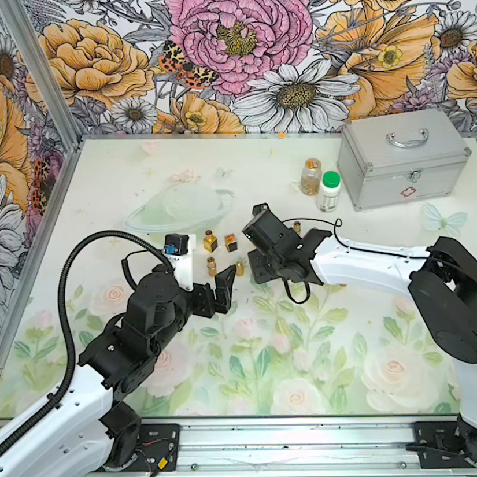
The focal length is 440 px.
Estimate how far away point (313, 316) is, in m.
0.913
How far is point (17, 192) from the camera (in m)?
1.001
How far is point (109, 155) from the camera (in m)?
1.215
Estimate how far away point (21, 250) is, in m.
1.027
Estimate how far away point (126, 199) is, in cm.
110.4
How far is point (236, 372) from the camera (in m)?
0.838
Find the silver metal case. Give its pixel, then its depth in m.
(388, 159), 0.993 m
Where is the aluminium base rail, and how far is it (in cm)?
(223, 467), 74.9 cm
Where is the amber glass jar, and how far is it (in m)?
(311, 177), 1.081 m
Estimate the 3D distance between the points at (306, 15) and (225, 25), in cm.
18.8
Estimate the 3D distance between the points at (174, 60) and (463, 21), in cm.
68.9
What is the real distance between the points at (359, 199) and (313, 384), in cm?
42.4
